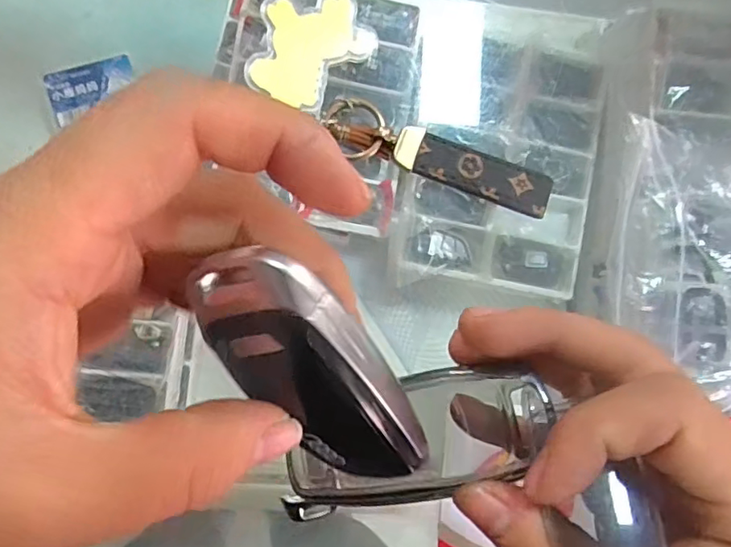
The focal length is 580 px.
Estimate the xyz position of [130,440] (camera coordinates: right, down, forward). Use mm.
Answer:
(-41, 29, 100)

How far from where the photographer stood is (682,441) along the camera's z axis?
0.128 m

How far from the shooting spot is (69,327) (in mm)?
94

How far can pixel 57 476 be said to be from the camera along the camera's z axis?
92 millimetres

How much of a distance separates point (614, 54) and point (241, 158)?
557 millimetres

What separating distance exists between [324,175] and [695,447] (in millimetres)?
100

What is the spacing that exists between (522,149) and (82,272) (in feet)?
1.674

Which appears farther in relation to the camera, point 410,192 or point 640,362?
point 410,192

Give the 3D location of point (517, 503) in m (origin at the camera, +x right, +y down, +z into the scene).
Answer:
(0.038, 0.058, 0.145)

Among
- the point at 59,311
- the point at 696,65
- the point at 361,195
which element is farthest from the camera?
the point at 696,65

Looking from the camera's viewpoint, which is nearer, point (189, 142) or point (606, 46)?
point (189, 142)

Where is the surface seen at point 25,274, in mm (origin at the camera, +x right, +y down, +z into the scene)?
(-50, 0, 85)

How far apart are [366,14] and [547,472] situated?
511 mm

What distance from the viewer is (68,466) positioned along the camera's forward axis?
0.093 meters

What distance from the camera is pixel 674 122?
0.487 m

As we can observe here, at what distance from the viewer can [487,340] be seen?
0.509 feet

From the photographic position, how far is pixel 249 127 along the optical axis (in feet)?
0.324

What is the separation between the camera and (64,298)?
3.56 inches

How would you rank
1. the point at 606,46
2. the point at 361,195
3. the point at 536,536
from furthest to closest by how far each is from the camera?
1. the point at 606,46
2. the point at 536,536
3. the point at 361,195

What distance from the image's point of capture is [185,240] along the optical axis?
0.116 metres

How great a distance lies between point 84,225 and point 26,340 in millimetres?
20

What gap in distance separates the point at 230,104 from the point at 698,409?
0.386ft

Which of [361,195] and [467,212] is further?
[467,212]
